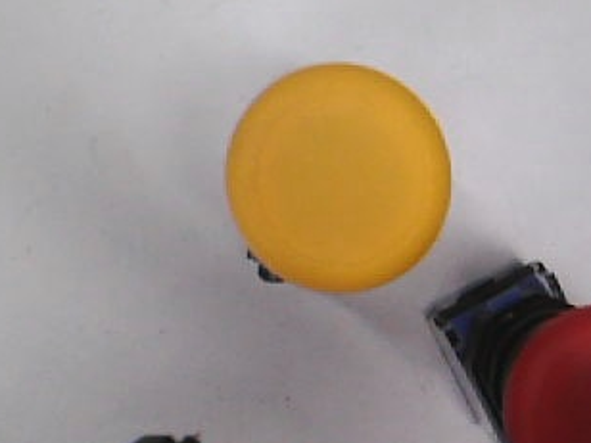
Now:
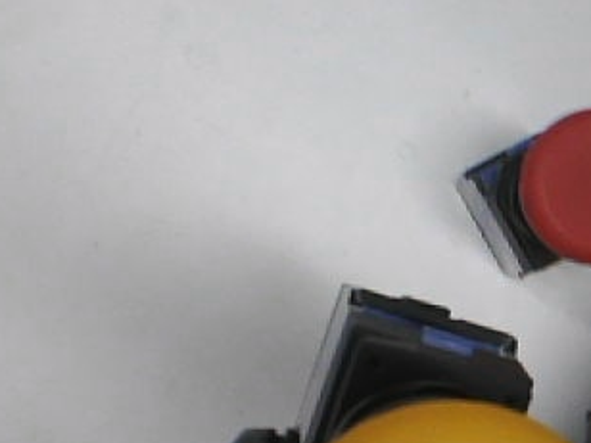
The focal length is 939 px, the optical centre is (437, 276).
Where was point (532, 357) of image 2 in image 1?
out of view
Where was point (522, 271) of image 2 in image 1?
[502, 442]
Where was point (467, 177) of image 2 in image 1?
[437, 321]
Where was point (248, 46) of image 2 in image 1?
[169, 145]
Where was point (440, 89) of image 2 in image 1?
hidden
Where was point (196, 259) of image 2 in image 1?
[99, 411]
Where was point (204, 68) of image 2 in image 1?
[112, 172]
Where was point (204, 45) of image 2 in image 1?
[112, 143]
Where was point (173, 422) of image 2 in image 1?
out of view
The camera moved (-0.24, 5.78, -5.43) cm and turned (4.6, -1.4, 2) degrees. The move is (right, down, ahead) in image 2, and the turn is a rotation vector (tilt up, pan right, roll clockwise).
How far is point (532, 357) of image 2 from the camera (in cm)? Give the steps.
Match in image 1: out of view, so can't triangulate
Depth ≈ 29.5 cm
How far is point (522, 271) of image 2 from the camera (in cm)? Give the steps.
Match in image 1: (502, 442)
Lens distortion: small
Corrected for the turn = (502, 442) rotated by (-4.6, 1.4, -2) degrees = (534, 519)
Disparity in y = 519 − 271 = 248 px
Pixels from centre = 519 − 276 = 243 px
Depth = (focal length × move down − pixels from centre × move ahead) ÷ disparity = (939 × 5.78 − 243 × (-5.43)) ÷ 248 = (5427.42 − (-1319.49)) ÷ 248 = 6746.91 ÷ 248 = 27.2 cm
